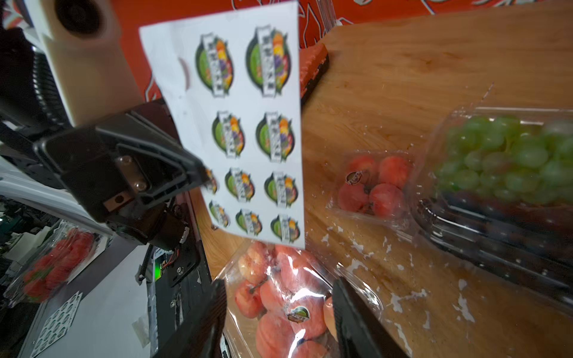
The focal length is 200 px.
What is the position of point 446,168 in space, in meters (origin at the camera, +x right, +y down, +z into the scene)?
(0.170, -0.006, 0.204)

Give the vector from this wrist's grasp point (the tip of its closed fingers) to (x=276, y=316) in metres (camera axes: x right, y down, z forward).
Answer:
(-0.004, 0.090, 0.117)

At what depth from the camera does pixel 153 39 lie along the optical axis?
0.318ft

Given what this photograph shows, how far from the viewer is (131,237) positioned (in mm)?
367

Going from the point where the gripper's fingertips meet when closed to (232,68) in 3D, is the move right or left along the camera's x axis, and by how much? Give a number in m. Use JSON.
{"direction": "left", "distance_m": 0.023}

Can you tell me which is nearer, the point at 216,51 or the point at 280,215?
the point at 216,51

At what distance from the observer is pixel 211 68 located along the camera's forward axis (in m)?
0.096

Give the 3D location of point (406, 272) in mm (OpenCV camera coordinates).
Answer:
(139, 101, 221)

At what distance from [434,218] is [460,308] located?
3.14 inches

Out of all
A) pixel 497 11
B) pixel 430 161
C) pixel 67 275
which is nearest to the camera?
pixel 430 161

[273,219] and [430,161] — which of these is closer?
[273,219]

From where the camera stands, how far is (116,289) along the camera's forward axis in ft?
1.547

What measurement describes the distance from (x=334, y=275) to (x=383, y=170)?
0.141m

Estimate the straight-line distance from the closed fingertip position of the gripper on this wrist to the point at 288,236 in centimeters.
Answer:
4.3

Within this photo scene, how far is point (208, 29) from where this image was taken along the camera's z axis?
0.087m

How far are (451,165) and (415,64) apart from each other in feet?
0.977

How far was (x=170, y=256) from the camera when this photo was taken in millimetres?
424

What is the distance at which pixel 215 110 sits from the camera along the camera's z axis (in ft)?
0.351

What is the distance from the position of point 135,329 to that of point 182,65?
0.467 metres

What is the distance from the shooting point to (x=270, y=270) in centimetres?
23.6

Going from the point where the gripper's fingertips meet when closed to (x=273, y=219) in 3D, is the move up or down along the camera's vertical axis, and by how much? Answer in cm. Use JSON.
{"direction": "up", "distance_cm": 2.3}

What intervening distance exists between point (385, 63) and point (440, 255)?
399 millimetres

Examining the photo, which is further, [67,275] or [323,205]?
[67,275]

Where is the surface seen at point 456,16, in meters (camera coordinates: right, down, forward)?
(0.373, -0.311, 0.423)

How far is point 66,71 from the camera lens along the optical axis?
13.6 cm

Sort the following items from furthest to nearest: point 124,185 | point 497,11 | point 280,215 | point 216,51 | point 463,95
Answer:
point 497,11
point 463,95
point 124,185
point 280,215
point 216,51

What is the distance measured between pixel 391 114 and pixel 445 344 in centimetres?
30.5
